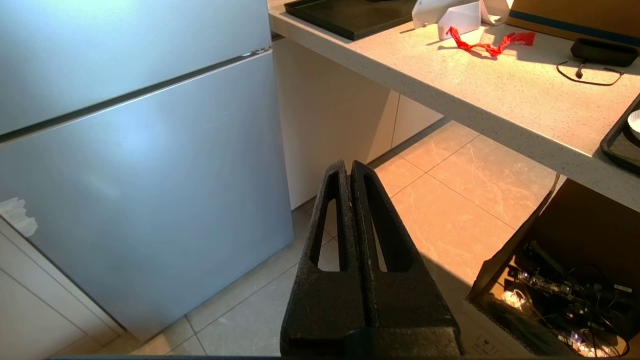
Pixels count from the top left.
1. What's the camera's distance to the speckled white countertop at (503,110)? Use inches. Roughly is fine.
The z-distance from the camera to the speckled white countertop at (503,110) is 19 inches.
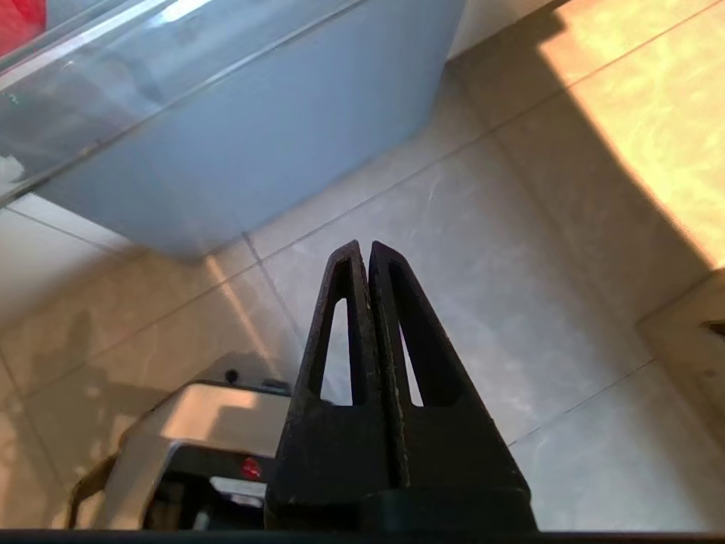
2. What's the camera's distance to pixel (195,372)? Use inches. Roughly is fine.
The z-distance from the camera to pixel (195,372) is 41 inches.
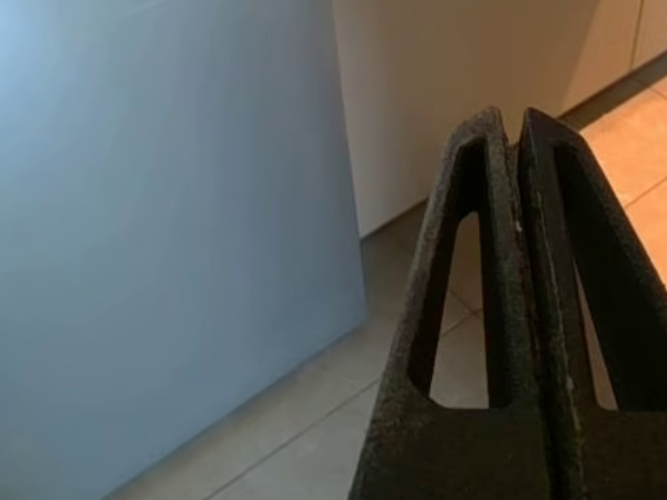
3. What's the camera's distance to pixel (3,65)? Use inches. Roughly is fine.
The z-distance from the camera to pixel (3,65) is 29 inches.
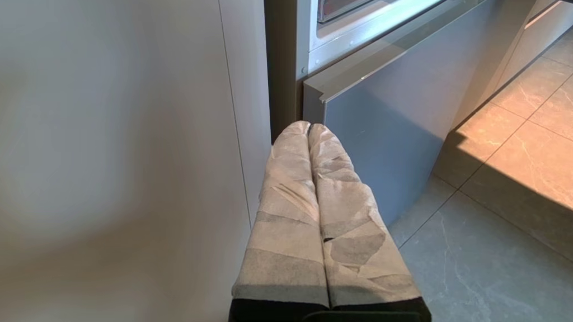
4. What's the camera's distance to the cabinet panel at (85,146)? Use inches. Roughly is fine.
The z-distance from the camera to the cabinet panel at (85,146) is 14 inches.
